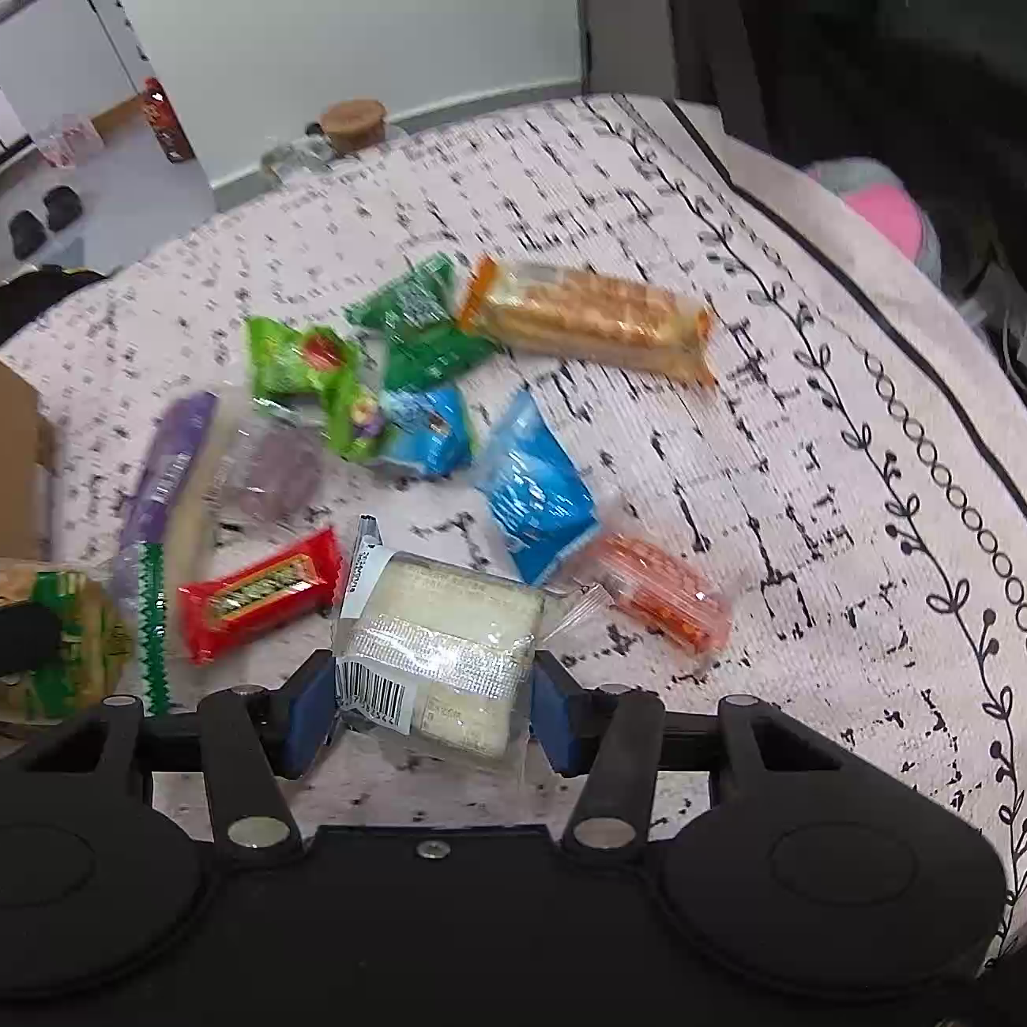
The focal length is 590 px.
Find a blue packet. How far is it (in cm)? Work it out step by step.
Location: (536, 490)
Edge pixels: (487, 507), (576, 467)
Size in the image = √((576 − 487)² + (507 − 467)²) = 98 px
Real size ≈ 3.4 cm
Depth = focal length × real size / size in the image = 590 × 3.4 / 98 = 20.5 cm
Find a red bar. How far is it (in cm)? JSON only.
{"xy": [259, 593], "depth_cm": 21.1}
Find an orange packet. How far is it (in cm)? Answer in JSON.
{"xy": [662, 593], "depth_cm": 17.8}
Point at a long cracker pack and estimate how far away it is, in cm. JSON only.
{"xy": [591, 325], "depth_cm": 21.0}
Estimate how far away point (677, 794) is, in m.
0.150
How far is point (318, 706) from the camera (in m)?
0.111
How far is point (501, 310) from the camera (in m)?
0.217
